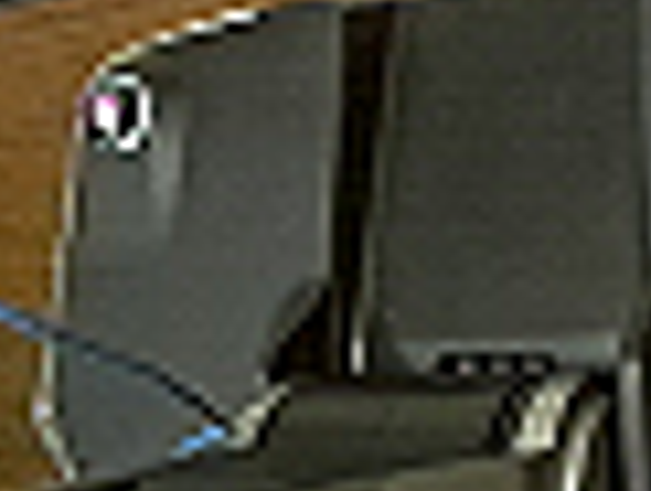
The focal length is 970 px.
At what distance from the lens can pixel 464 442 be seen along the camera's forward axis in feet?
1.258

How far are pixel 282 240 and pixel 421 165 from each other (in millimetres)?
91

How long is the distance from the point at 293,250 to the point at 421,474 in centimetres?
26.4

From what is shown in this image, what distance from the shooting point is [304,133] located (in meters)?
0.590

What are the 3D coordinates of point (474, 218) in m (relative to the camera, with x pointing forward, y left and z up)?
(0.542, -0.084, 0.015)

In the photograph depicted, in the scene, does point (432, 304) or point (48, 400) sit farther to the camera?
point (48, 400)

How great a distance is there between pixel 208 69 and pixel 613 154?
281 millimetres

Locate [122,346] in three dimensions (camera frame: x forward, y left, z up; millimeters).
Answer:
(652, 121, -63)

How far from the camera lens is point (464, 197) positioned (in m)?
0.550

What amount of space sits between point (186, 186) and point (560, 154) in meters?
0.247

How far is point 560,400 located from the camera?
0.379 meters

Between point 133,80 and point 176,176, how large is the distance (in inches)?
2.86

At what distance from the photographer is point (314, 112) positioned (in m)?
0.588

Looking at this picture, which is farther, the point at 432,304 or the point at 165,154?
the point at 165,154

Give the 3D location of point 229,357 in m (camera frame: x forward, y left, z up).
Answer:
(0.590, 0.052, -0.064)

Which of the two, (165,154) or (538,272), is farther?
(165,154)

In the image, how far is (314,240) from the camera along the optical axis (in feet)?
1.863

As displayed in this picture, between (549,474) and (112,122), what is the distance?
417 mm

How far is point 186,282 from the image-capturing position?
2.059 feet

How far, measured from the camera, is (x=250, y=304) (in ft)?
1.933

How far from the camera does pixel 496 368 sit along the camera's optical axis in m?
0.508
